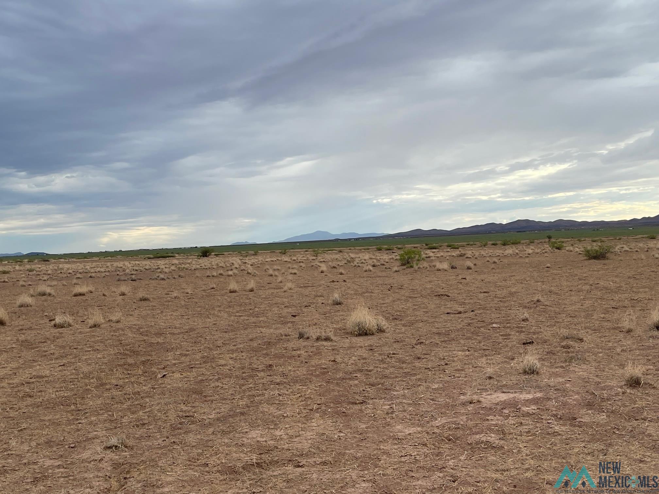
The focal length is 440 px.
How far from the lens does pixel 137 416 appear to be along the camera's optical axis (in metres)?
7.24

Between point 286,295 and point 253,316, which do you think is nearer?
point 253,316

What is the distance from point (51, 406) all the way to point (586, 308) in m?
15.4

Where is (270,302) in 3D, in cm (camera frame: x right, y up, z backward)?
(-277, -261, -2047)

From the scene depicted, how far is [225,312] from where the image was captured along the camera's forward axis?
59.9 ft

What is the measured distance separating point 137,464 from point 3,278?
4670 cm

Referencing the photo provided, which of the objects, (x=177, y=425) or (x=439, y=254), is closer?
(x=177, y=425)

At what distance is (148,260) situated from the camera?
7688 centimetres

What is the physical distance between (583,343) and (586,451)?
5961 mm

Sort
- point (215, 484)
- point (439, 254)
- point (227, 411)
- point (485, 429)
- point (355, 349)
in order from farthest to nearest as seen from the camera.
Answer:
point (439, 254) > point (355, 349) > point (227, 411) > point (485, 429) > point (215, 484)

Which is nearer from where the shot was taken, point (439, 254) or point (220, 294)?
point (220, 294)

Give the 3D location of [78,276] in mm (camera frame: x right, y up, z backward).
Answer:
(-25031, -2980, -43375)

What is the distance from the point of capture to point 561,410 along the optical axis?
253 inches

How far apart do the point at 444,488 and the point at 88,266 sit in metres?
67.4

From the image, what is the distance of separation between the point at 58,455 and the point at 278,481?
3288mm

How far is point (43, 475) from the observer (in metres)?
5.39

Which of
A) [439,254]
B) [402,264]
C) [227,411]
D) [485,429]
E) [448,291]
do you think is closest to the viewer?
[485,429]

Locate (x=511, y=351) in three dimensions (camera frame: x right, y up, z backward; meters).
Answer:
(4.18, -2.40, -10.03)

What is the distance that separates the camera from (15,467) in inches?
222

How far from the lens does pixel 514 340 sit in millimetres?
11055

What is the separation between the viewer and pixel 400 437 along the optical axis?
19.0ft

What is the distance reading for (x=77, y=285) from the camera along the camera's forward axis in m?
30.4

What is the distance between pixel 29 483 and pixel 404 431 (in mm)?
4702
